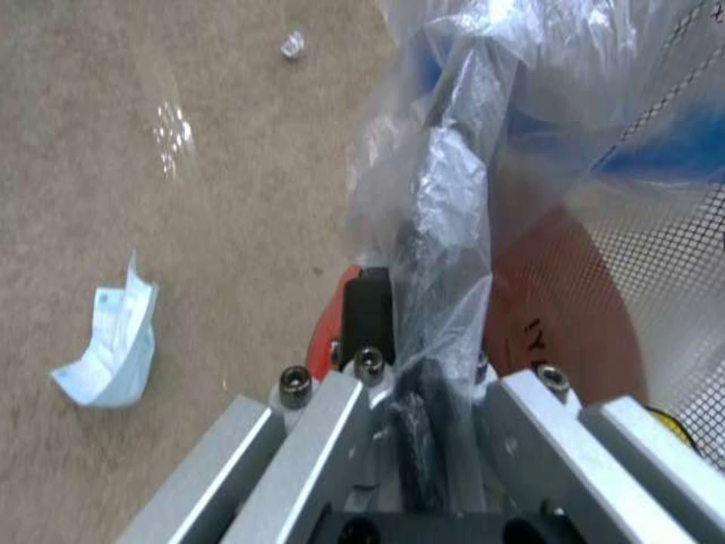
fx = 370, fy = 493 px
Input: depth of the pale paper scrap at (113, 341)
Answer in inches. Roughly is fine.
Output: 15 inches
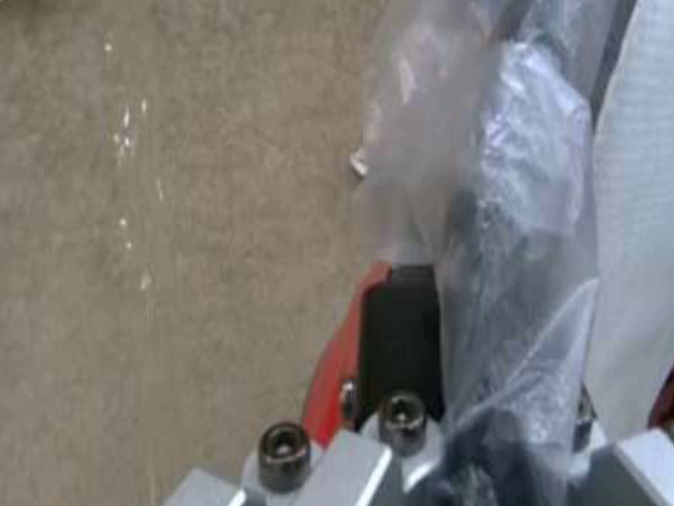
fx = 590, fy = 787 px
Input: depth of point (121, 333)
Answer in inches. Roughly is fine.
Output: 18 inches
